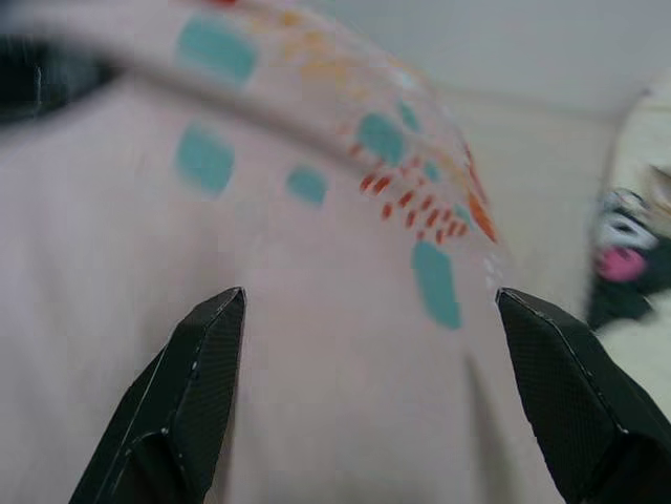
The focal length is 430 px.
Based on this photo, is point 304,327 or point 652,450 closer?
point 652,450

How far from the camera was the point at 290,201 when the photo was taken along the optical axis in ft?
0.432

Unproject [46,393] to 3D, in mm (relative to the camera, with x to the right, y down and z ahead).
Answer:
(-60, 30, 88)

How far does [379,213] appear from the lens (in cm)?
15.8

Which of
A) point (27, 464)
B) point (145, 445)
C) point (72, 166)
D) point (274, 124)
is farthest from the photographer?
point (274, 124)

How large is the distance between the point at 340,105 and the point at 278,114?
1.63 inches

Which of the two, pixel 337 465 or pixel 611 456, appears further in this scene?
pixel 337 465

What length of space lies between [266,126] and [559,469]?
0.387 feet

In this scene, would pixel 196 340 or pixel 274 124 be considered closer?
pixel 196 340

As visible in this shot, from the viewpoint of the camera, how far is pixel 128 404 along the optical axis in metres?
0.071

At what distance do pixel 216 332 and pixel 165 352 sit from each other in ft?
0.037

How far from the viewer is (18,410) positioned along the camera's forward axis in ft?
0.289

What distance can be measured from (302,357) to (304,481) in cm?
2.9

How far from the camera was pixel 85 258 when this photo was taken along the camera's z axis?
9.9 centimetres

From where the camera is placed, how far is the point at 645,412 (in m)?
0.068

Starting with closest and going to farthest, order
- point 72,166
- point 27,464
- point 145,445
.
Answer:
1. point 145,445
2. point 27,464
3. point 72,166

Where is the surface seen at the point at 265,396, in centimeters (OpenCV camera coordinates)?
(-1.7, 3.6, 10.5)

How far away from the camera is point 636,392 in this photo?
74 mm

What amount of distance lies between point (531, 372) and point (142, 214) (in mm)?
99

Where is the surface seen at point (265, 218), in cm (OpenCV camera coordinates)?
(-2.0, -0.8, 12.4)

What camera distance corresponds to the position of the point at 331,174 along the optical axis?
0.147 meters

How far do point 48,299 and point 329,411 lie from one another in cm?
7.1

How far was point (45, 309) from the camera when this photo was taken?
92mm
